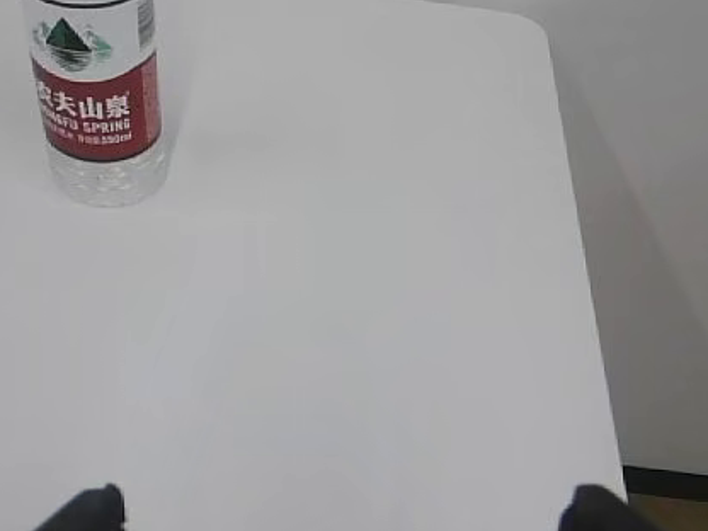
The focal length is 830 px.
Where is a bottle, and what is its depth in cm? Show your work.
Location: (91, 14)
Opposite edges: (35, 86), (158, 78)
Size in pixels = √((158 - 35)² + (86 - 78)²) = 123 px
Actual size ≈ 6.0 cm
Distance = focal length · actual size / size in pixels = 830 · 6.0 / 123 = 40.5 cm
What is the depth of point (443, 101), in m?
0.580
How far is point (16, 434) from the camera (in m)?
0.378
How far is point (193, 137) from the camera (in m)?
0.521
